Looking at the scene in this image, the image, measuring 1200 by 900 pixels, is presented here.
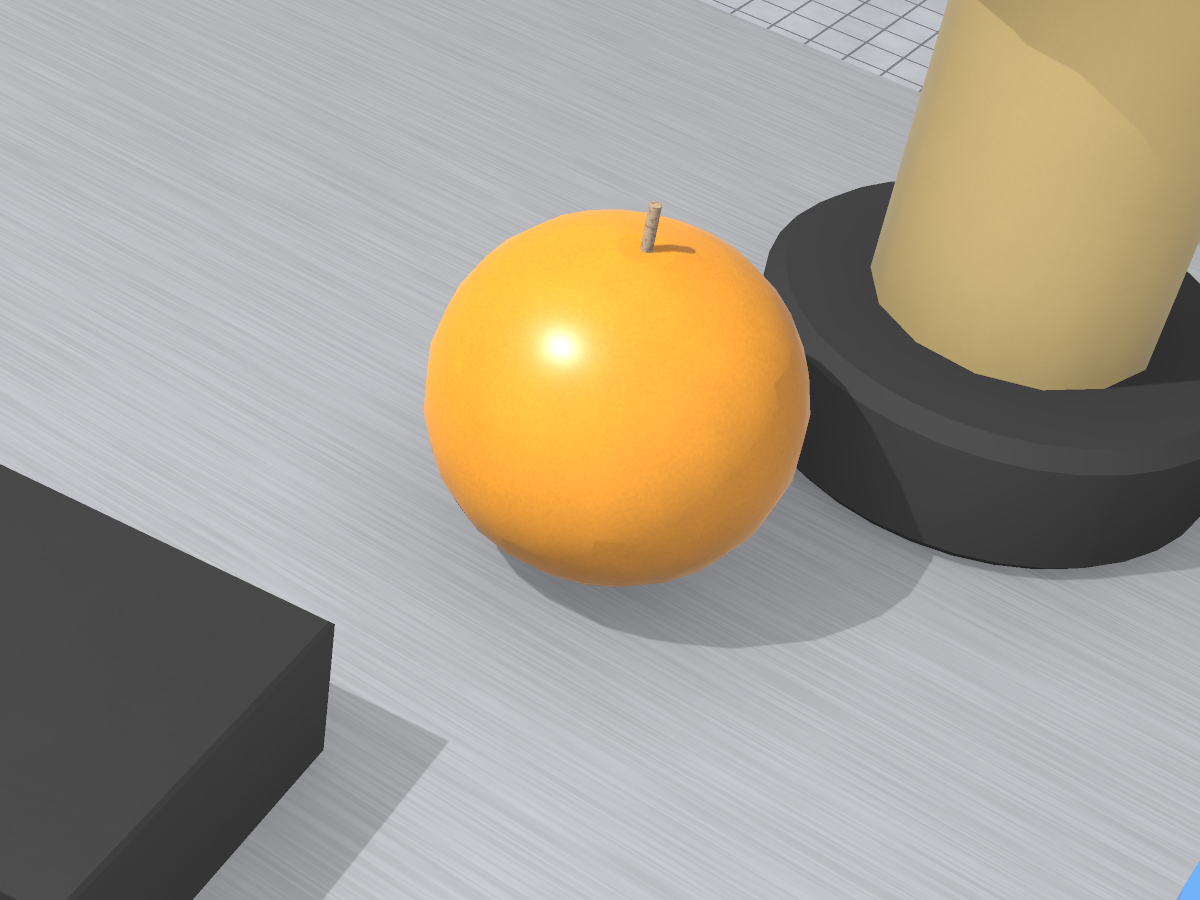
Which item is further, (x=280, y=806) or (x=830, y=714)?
(x=830, y=714)

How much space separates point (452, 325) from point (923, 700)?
12.3 centimetres

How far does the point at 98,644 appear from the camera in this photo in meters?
0.312

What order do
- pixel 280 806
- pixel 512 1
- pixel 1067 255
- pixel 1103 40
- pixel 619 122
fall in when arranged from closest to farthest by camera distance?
1. pixel 280 806
2. pixel 1103 40
3. pixel 1067 255
4. pixel 619 122
5. pixel 512 1

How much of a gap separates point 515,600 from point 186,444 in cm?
8.3

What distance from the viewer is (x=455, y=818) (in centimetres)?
33.9

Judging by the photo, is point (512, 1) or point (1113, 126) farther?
point (512, 1)

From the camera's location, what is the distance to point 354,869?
0.327 metres

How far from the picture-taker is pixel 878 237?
17.89 inches

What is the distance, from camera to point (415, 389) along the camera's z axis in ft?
1.432

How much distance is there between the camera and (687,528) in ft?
1.175

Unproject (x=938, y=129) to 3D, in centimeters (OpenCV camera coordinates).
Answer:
(7.3, -6.9, 40.0)

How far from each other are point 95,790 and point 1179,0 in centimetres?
24.4

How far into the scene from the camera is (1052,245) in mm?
392

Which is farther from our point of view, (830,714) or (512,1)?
(512,1)

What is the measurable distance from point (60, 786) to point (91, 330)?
0.171m

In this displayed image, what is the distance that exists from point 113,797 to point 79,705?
20mm

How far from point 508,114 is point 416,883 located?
0.919 ft

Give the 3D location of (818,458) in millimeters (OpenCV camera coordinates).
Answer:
(49, 2, 422)

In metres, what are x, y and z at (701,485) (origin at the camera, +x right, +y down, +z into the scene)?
(0.019, 0.007, 0.353)

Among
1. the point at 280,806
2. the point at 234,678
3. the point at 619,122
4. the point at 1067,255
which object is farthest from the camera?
the point at 619,122

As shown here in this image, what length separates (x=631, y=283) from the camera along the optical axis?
1.162 ft

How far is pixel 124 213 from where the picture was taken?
0.475 metres
